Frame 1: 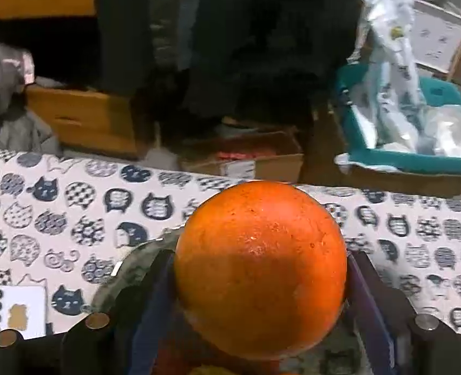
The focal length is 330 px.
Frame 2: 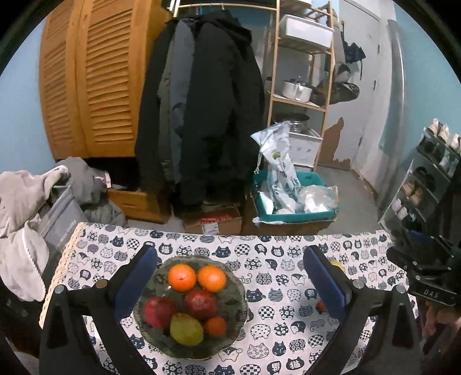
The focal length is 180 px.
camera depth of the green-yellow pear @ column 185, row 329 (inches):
9.4
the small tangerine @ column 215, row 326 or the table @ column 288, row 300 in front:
small tangerine
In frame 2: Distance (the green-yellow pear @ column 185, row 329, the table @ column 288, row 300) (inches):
9.4
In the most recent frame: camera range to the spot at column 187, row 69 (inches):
17.6
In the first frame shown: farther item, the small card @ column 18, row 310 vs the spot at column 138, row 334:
small card @ column 18, row 310
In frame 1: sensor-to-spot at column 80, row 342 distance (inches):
2.8
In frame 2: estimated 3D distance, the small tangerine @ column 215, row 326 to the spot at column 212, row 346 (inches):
2.5
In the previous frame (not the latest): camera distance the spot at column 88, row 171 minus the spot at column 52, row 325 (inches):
4.1
